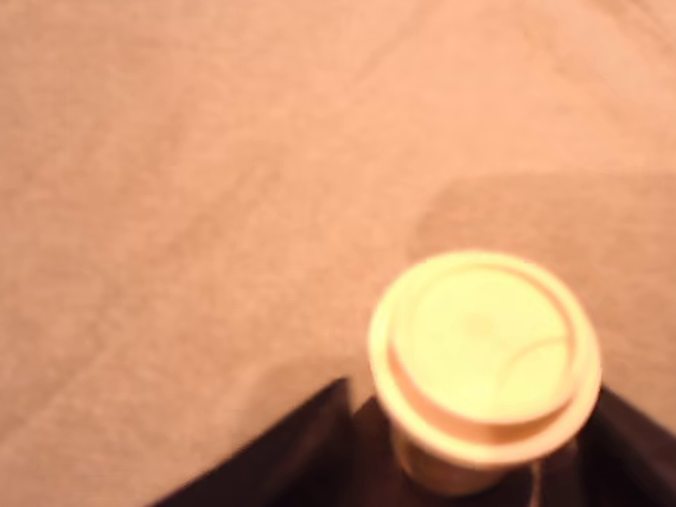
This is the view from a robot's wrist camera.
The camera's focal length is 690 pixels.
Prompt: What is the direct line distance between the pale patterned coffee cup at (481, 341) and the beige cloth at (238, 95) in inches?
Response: 4.4

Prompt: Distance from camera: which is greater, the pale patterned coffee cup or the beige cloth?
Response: beige cloth

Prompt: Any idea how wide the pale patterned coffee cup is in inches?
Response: 1.4

